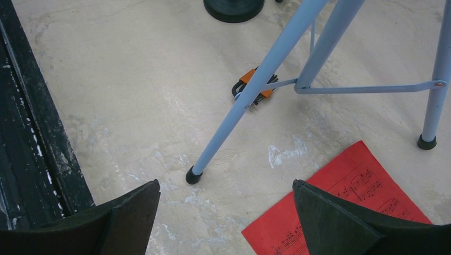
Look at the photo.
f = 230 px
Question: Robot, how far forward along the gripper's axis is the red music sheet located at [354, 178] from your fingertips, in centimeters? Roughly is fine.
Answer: 10 cm

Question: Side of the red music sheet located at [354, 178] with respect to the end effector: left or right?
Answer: right

